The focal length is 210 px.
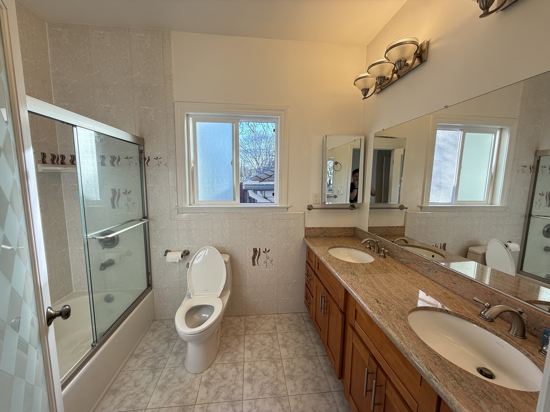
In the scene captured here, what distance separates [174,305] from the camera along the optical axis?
7.16 ft

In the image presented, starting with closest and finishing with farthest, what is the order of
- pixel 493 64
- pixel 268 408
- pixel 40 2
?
pixel 493 64 → pixel 268 408 → pixel 40 2

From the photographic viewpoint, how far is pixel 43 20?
69.1 inches

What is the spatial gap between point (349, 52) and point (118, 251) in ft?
9.29

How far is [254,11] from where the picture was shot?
1.63 m

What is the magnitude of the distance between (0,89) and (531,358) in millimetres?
1925

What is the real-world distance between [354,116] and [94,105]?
248cm

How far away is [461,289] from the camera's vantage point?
1.10 metres

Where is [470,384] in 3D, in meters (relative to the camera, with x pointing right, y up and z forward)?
(0.59, -0.54, 0.62)

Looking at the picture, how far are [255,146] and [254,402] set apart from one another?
6.89 ft

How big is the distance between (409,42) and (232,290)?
2500 mm

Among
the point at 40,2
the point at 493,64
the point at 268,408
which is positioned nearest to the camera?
the point at 493,64

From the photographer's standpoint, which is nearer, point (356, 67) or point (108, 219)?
point (108, 219)

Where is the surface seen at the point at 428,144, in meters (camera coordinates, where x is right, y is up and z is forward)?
(0.97, 0.39, 1.31)

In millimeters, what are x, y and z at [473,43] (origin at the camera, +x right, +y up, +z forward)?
(1015, 833, 1062)

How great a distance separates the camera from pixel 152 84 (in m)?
1.92

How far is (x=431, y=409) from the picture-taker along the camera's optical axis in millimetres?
674

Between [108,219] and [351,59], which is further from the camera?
[351,59]

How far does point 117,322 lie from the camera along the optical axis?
166cm

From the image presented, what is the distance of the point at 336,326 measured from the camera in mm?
1407

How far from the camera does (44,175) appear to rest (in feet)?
5.89

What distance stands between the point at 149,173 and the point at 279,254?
1.53m

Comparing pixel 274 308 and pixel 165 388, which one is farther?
pixel 274 308
